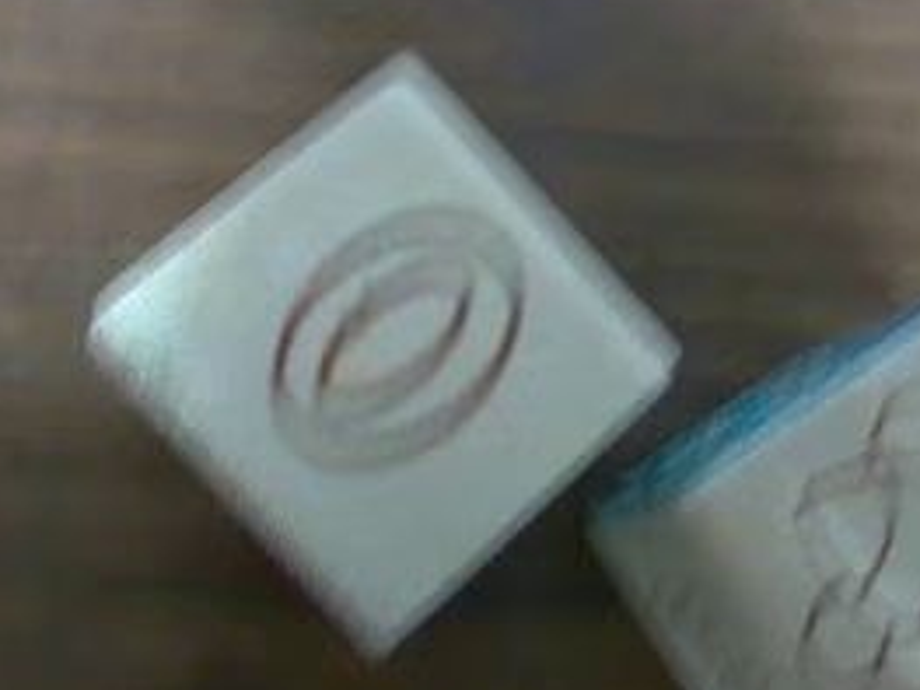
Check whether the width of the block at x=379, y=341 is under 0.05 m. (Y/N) Y.
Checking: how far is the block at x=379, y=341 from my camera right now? Approximately 0.079 m.
